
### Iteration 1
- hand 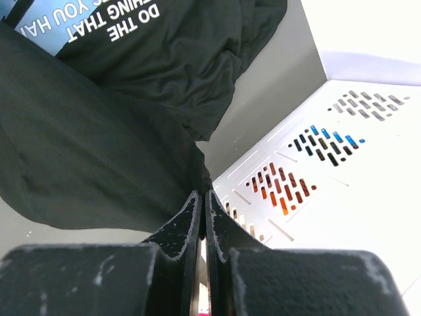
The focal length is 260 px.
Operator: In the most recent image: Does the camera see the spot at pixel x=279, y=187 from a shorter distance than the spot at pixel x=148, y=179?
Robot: no
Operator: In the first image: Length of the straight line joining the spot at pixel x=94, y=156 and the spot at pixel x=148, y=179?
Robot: 0.045 m

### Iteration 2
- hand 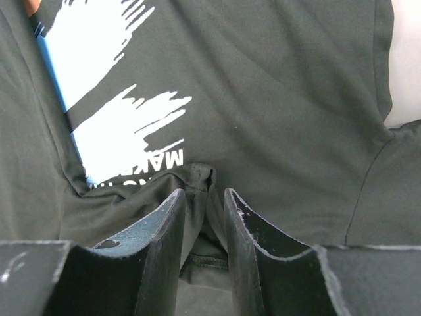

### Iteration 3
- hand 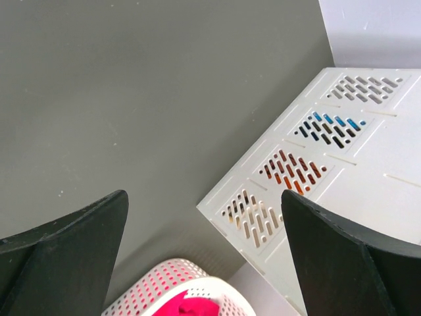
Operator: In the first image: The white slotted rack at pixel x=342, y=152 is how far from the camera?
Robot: 0.296 m
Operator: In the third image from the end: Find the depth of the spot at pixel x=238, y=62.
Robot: 0.313 m
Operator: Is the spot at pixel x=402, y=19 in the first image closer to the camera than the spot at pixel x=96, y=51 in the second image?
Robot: no
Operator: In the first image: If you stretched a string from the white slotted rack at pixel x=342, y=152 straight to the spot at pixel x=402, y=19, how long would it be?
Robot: 0.155 m
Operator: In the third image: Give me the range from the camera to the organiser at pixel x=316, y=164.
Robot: 0.328 m
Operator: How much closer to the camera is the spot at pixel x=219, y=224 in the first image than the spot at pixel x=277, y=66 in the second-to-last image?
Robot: 0.056 m
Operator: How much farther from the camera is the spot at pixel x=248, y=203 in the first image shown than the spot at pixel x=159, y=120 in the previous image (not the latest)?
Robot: 0.150 m
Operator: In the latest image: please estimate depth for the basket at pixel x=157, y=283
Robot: 0.361 m
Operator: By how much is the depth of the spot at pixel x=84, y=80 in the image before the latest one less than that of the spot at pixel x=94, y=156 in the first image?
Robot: 0.027 m
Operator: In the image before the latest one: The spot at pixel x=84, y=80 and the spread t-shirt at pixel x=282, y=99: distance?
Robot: 0.128 m
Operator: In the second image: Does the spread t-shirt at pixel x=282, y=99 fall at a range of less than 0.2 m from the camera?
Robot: yes
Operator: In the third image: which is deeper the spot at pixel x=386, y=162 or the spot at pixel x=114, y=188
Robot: the spot at pixel x=114, y=188
